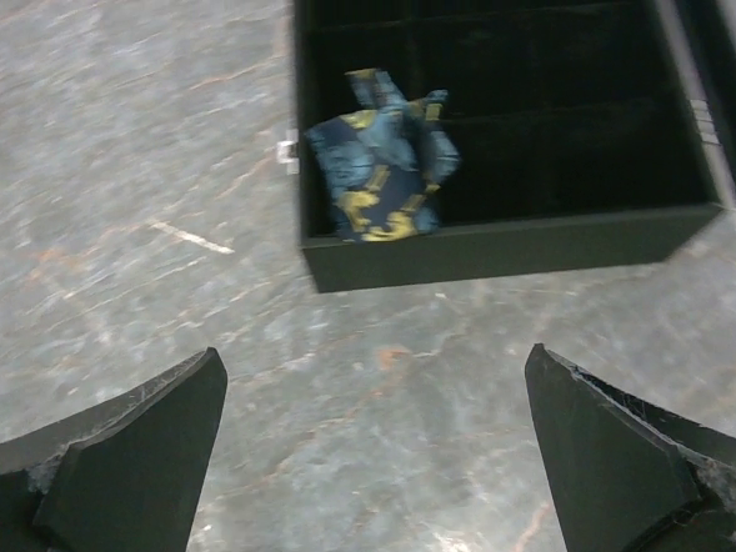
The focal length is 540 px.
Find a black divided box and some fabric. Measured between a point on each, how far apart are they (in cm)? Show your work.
Black divided box: pixel (579, 190), depth ≈ 37.3 cm
Fabric: pixel (387, 156), depth ≈ 27.6 cm
Gap across the image ≈ 13.4 cm
Depth gap = 37.3 − 27.6 = 9.7 cm
Total distance = √(gap across the image² + depth gap²) = √(13.4² + 9.7²) = 16.5 cm
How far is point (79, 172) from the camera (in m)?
0.408
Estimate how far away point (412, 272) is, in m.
0.345
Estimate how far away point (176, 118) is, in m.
0.421
